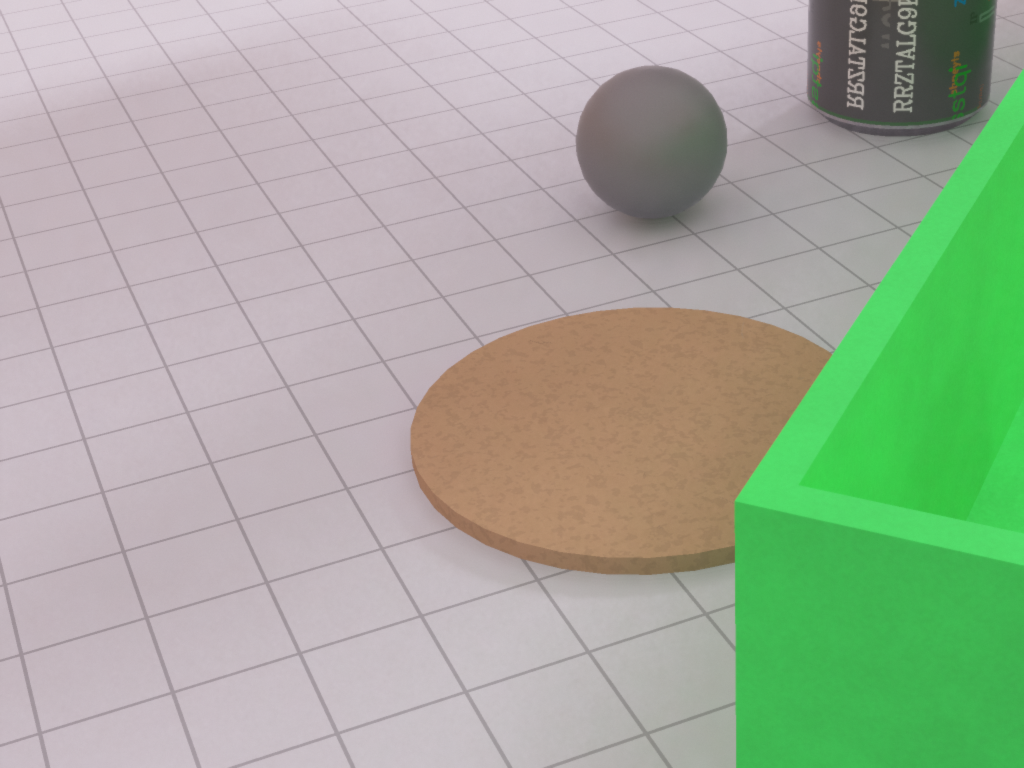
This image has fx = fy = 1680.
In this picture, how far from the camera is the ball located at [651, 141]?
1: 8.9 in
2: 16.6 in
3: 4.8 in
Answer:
2
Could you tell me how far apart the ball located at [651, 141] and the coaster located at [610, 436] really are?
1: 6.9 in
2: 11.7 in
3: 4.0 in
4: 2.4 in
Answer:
3
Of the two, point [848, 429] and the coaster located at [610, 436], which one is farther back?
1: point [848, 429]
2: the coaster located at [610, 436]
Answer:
2
